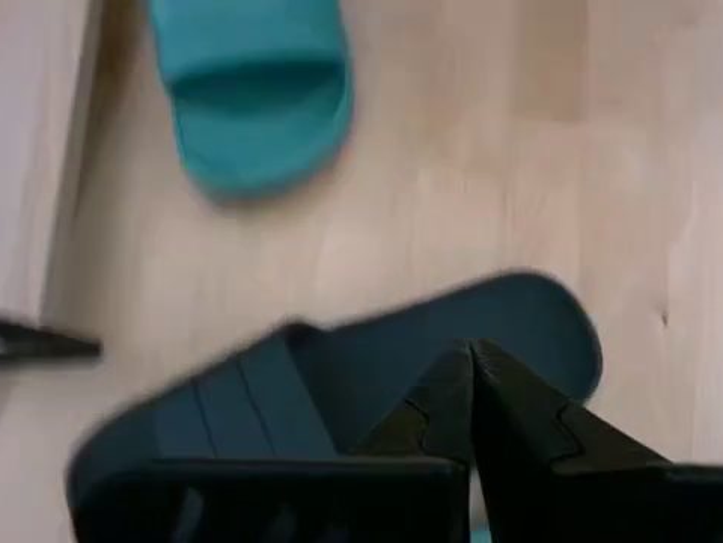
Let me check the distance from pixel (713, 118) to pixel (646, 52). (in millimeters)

roughly 57 mm

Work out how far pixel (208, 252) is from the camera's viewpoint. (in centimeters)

The camera is 26.7 cm from pixel (208, 252).

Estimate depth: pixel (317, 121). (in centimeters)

Around 25.7 cm.

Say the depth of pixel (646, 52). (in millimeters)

Estimated at 285 mm.

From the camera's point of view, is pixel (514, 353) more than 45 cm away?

No.

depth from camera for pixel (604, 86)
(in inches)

11.0 in, roughly.

